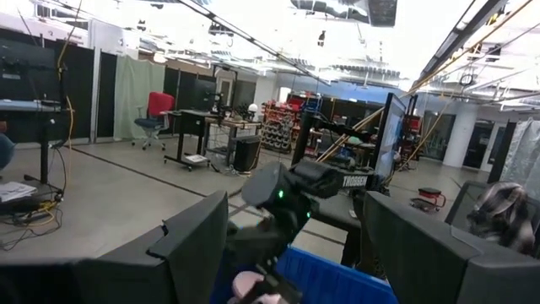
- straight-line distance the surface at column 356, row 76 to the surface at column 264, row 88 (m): 1.8
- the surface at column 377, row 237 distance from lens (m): 0.1
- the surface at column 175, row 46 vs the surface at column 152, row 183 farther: surface at column 175, row 46
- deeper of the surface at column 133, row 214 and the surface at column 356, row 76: surface at column 356, row 76
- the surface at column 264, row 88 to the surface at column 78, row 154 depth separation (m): 1.8
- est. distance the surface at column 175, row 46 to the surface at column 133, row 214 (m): 4.1
